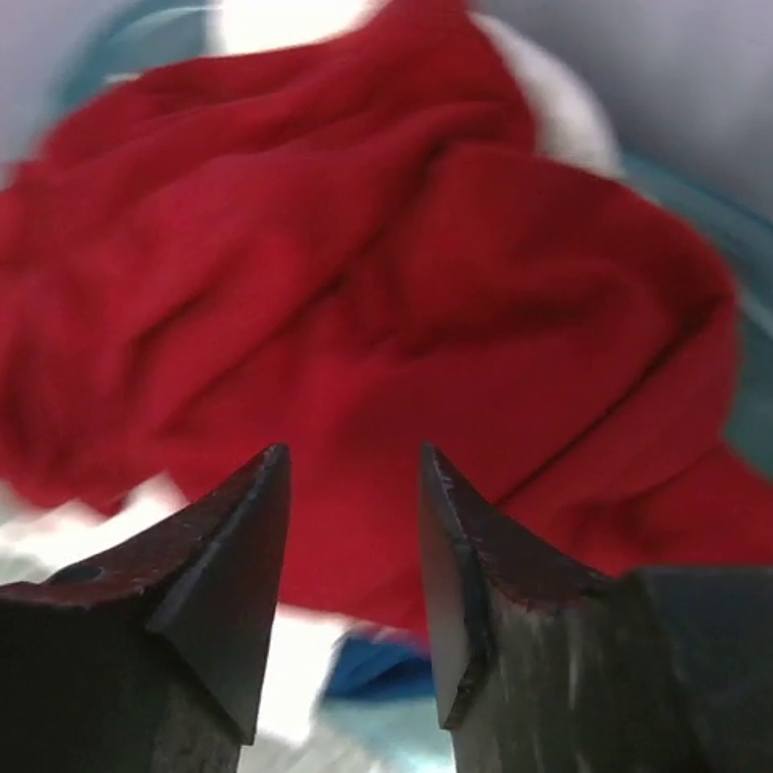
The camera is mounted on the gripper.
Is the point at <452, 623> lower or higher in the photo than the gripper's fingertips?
lower
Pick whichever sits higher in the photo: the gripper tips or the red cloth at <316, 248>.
the red cloth at <316, 248>
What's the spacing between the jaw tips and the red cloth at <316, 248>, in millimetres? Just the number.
80
